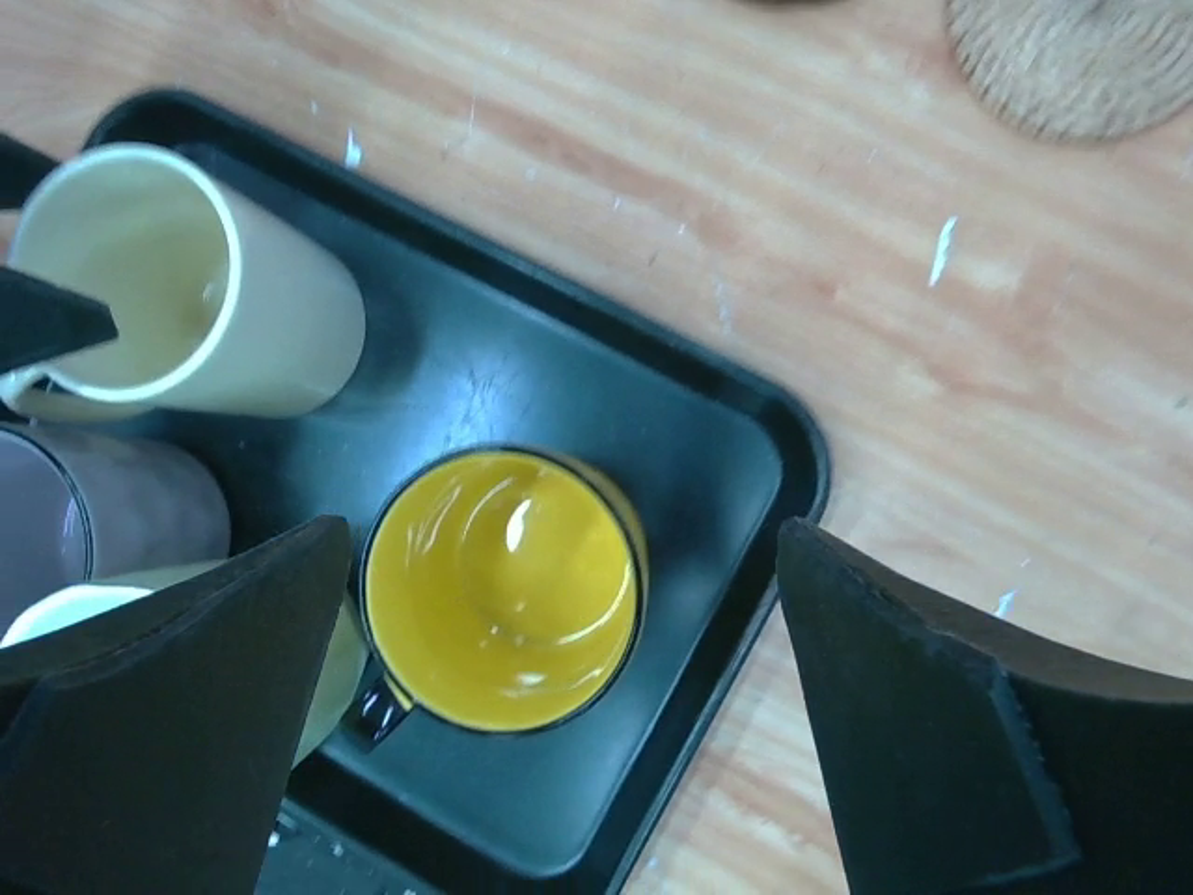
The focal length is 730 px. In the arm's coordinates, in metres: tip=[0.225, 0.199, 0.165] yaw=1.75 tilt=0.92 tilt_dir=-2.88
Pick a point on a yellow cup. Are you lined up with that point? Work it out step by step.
Yellow cup: at (504, 569)
Where the gripper would land, going straight down: (614, 510)
Gap right in the picture: about -0.044 m
Gap up in the picture: about -0.025 m
Picture right, in the arm's axes = (cos(yaw), sin(yaw)) = (cos(1.75), sin(1.75)) = (-0.178, 0.984)
Picture up, in the arm's axes = (-sin(yaw), cos(yaw)) = (-0.984, -0.178)
Move = gap right * picture right + gap up * picture up = -0.044 * (-0.178, 0.984) + (-0.025) * (-0.984, -0.178) = (0.032, -0.039) m
Target = tip + move = (0.225, 0.199) + (0.032, -0.039) = (0.257, 0.160) m
Length of the move = sqrt(0.032^2 + (-0.039)^2) = 0.050 m
Lined up (within 0.02 m)? 0.050 >= 0.02, so no
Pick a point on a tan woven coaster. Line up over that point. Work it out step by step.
Tan woven coaster: at (1070, 69)
Where the gripper would land, going straight down: (614, 510)
Gap right in the picture: about 0.180 m
Gap up in the picture: about 0.173 m
Picture right, in the arm's axes = (cos(yaw), sin(yaw)) = (cos(1.75), sin(1.75)) = (-0.178, 0.984)
Picture up, in the arm's axes = (-sin(yaw), cos(yaw)) = (-0.984, -0.178)
Move = gap right * picture right + gap up * picture up = 0.180 * (-0.178, 0.984) + 0.173 * (-0.984, -0.178) = (-0.202, 0.146) m
Target = tip + move = (0.225, 0.199) + (-0.202, 0.146) = (0.023, 0.345) m
Length of the move = sqrt((-0.202)^2 + 0.146^2) = 0.249 m
Lined up to begin with (within 0.02 m)? 0.249 >= 0.02, so no
